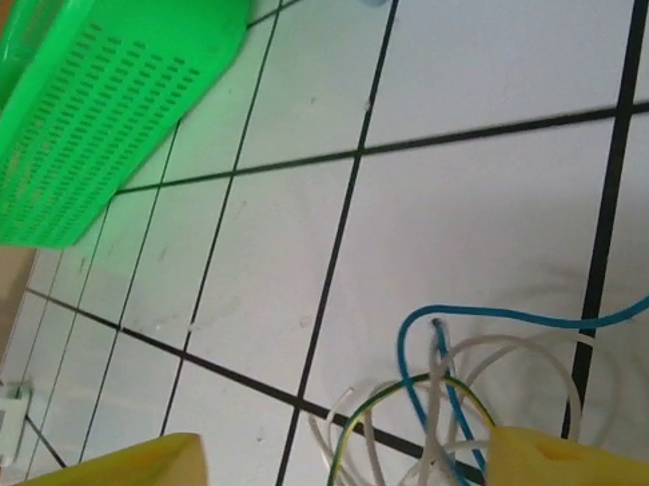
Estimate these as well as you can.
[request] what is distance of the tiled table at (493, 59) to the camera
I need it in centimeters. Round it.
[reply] Around 17 cm.
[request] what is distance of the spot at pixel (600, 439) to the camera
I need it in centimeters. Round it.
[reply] Around 12 cm.
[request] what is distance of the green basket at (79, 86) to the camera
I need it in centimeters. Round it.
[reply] Around 30 cm.
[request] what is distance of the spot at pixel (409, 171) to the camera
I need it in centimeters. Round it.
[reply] Around 19 cm.
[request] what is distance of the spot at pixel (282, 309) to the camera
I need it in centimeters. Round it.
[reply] Around 22 cm.
